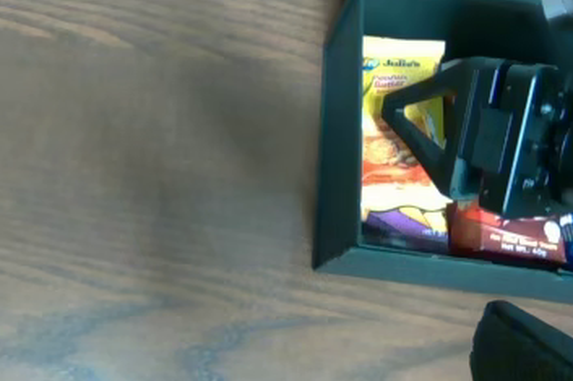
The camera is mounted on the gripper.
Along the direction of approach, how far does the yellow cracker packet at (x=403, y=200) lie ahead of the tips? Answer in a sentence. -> In the pointing direction, the distance still to close between the jaws and the yellow cracker packet at (x=403, y=200) is 0.219m.
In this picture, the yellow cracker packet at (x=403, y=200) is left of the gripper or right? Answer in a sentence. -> The yellow cracker packet at (x=403, y=200) is positioned to the gripper's right.
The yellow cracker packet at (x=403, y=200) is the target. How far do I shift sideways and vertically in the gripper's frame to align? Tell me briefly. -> Shift 0.113m to the right and 0.112m down.
